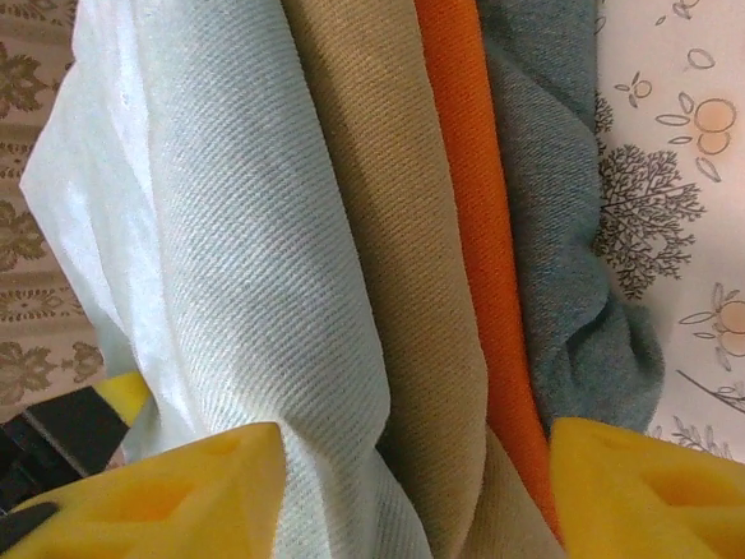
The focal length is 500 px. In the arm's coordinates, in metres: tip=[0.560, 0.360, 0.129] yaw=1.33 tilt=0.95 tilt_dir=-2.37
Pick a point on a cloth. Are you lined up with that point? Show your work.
Cloth: pixel (593, 352)
Going straight down, the gripper lands at: (618, 374)
Offset right in the image ≈ -0.007 m
Offset up in the image ≈ 0.006 m
Image right, in the arm's axes = (cos(yaw), sin(yaw)) = (cos(1.33), sin(1.33)) = (0.238, 0.971)
Image up, in the arm's axes = (-sin(yaw), cos(yaw)) = (-0.971, 0.238)
Move = offset right × image right + offset up × image up = -0.007 × (0.238, 0.971) + 0.006 × (-0.971, 0.238) = (-0.007, -0.005) m
Goal = tip + move = (0.560, 0.360) + (-0.007, -0.005) = (0.553, 0.355) m
Distance to move = √((-0.007)² + (-0.005)²) = 0.009 m
Lined up (within 0.02 m)? 0.009 < 0.02, so yes
